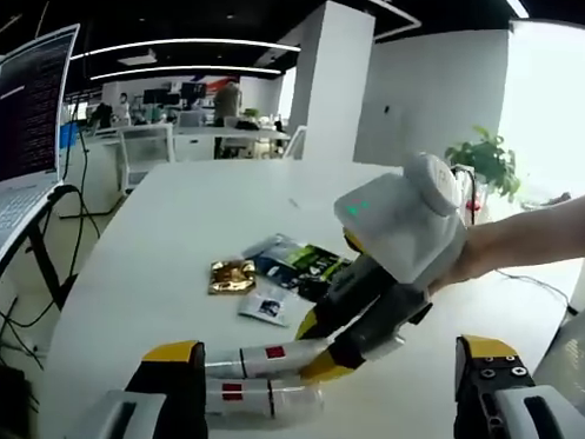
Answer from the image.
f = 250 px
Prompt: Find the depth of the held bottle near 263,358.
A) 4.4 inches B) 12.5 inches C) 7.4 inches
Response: C)

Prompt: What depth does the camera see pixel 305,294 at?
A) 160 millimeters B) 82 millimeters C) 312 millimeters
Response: C)

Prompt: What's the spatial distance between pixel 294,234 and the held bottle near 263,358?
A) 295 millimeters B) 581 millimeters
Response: A)

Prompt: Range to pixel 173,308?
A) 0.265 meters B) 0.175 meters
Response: A)

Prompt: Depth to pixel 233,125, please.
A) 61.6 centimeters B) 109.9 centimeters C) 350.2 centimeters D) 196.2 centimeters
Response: C)

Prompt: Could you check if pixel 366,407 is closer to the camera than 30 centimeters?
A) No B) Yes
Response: B)

